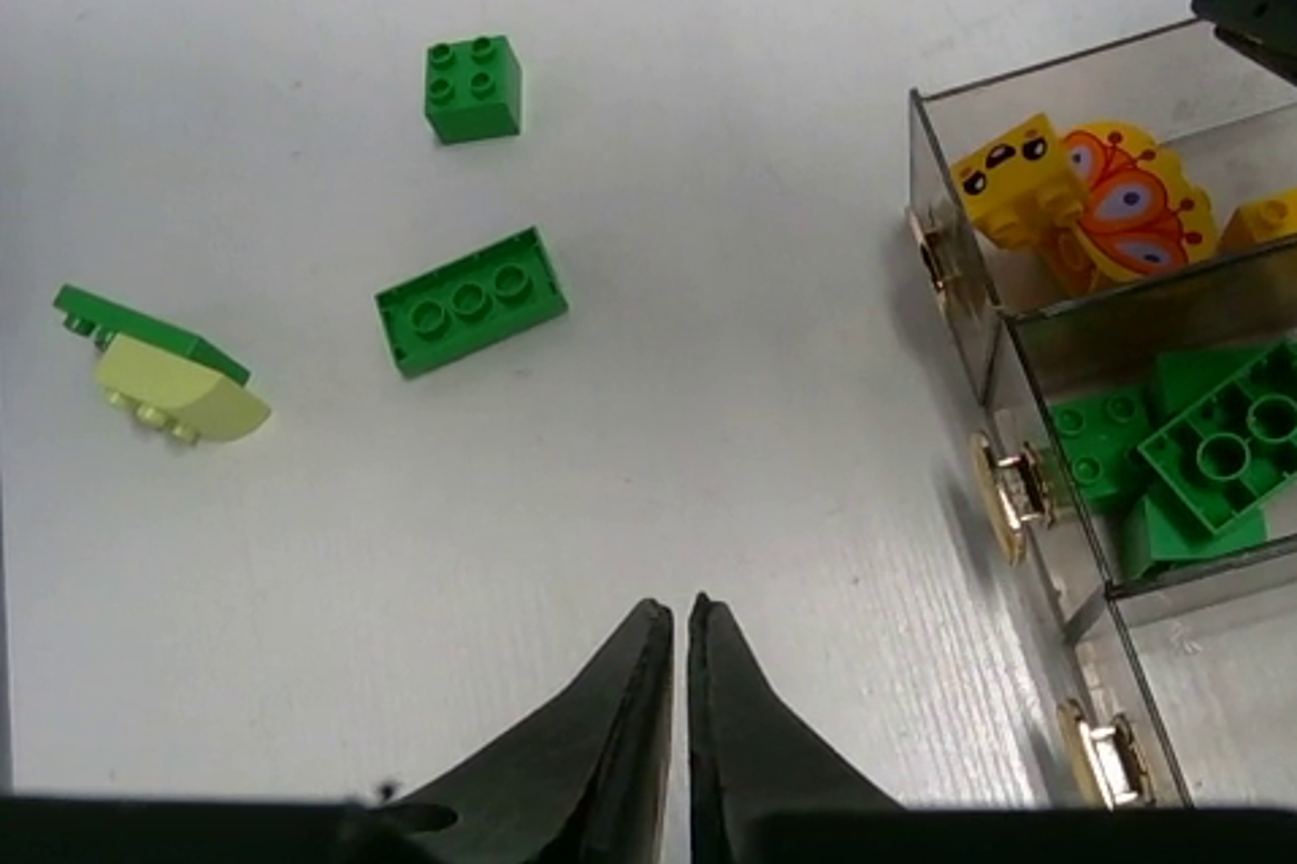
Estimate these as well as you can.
Q: Please, the length of the bright green plastic brick at (488, 296) (inches)?
A: 2.5
Q: need width of the glossy bright green brick at (469, 79)
Report lengths in inches.
A: 1.4
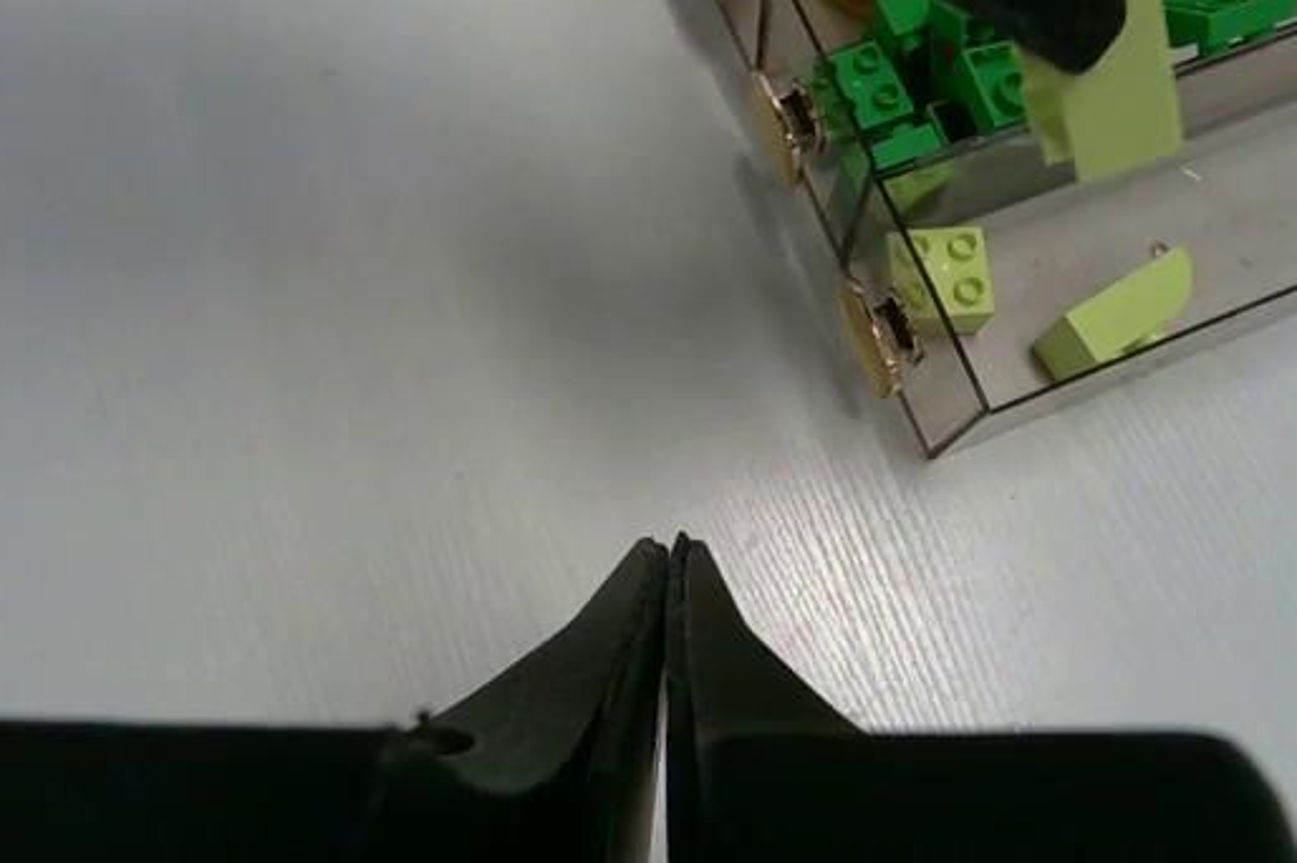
Q: Please, the length of the pale yellow-green lego at (1129, 314) (inches)?
A: 2.1
Q: need width of the pale yellow-green lego at (1129, 314)
Report lengths in inches.
A: 0.8
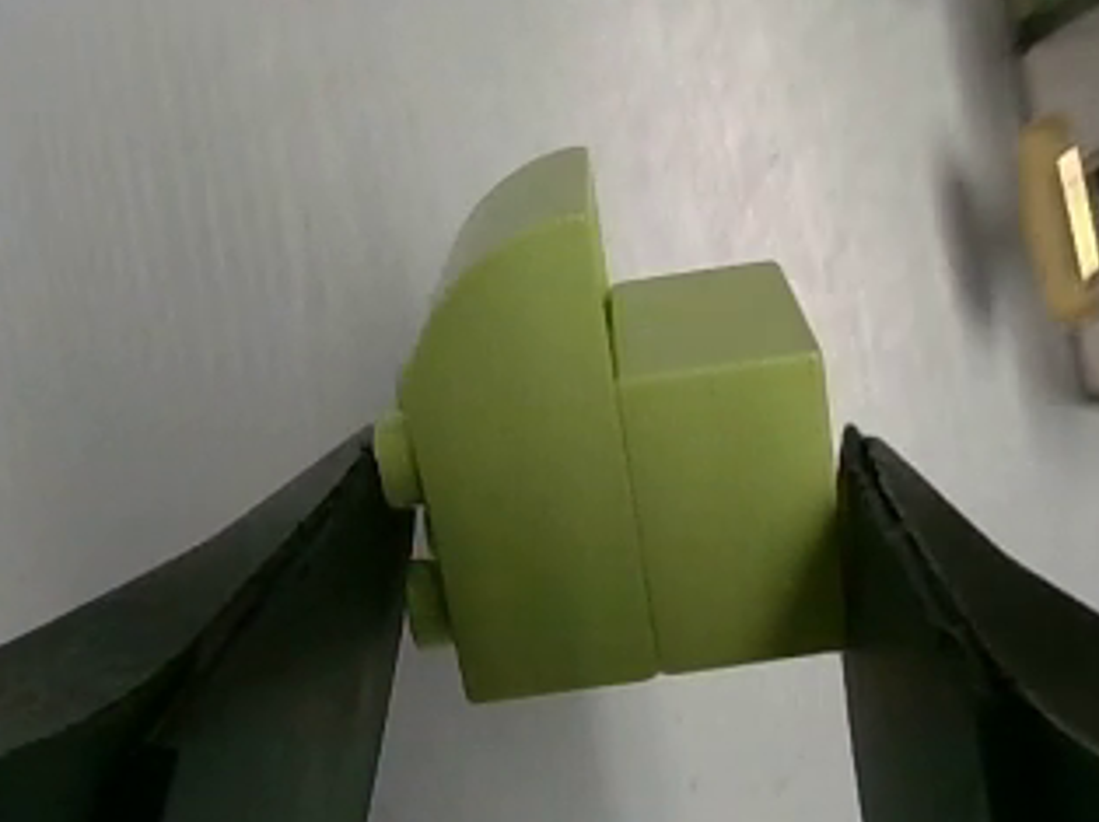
Q: Please, the length of the lego brick at (726, 407) (inches)?
A: 1.6
Q: need width of the lego brick at (726, 407)
Report lengths in inches.
A: 0.7
